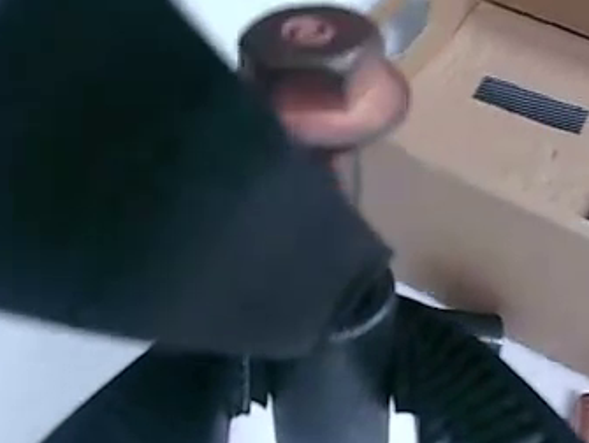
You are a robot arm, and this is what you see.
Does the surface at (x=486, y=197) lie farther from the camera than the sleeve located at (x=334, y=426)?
Yes
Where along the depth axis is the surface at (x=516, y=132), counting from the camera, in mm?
365 millimetres
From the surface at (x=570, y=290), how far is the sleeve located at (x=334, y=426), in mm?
143 millimetres
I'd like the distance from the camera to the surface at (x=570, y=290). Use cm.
24.5 centimetres
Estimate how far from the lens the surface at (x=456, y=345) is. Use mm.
120 millimetres
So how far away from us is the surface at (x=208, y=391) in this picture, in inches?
4.3 inches
